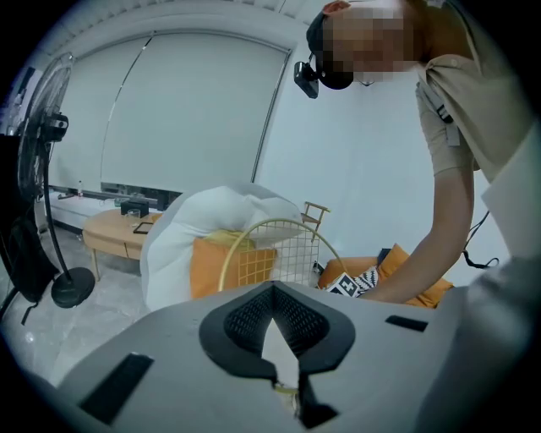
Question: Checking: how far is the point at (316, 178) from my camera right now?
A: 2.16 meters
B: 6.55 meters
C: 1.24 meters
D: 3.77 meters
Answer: C

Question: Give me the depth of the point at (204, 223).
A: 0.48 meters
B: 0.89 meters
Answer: A

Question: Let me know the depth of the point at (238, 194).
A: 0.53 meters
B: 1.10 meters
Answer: A

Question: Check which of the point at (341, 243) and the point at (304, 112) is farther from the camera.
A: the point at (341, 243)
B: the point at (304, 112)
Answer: A

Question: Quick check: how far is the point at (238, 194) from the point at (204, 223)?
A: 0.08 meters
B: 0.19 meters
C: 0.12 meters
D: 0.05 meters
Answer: B

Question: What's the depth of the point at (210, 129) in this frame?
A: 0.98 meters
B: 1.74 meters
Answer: A

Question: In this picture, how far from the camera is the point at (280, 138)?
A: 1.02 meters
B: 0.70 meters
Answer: A

